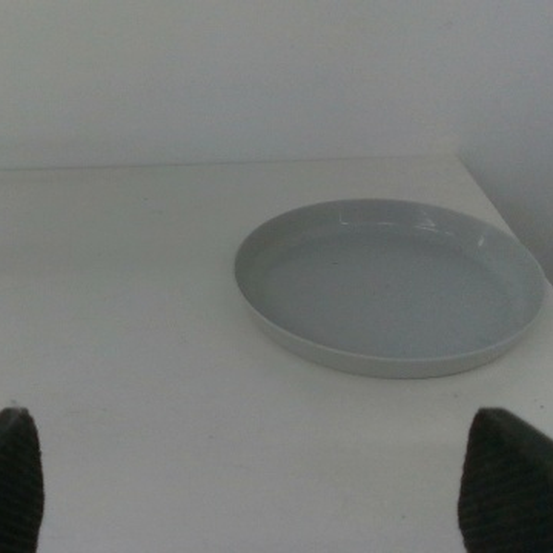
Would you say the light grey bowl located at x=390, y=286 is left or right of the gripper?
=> Right.
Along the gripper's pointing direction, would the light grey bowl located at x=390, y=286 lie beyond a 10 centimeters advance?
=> Yes.
